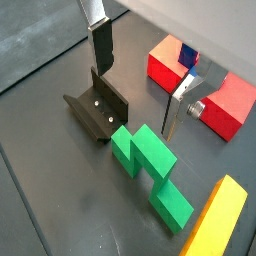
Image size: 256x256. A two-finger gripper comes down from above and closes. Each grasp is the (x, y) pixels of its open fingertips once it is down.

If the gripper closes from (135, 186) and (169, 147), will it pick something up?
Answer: Yes

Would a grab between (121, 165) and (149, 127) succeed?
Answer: Yes

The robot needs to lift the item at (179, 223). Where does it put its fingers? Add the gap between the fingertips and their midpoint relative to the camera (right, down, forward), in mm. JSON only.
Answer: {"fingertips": [[128, 178], [164, 139]], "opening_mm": 78, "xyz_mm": [35, 35, 244]}

